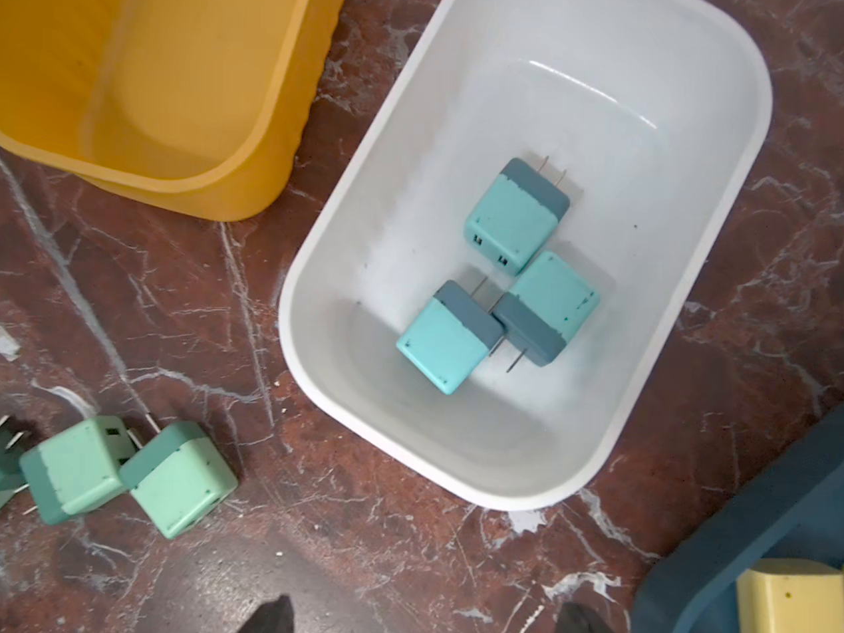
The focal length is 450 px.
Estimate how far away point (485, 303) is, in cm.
26.6
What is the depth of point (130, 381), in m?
0.273
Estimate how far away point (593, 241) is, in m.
0.268
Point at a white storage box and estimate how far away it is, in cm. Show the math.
Position in the image: (723, 192)
Endpoints: (366, 132), (683, 304)
Apparent size = sqrt((683 - 366)**2 + (304 - 132)**2) = 361 px
Actual size ~ 16.2 cm
Depth = focal length * actual size / apparent size = 450 * 16.2 / 361 = 20.2 cm
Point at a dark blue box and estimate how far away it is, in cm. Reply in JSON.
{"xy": [695, 601], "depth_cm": 18.7}
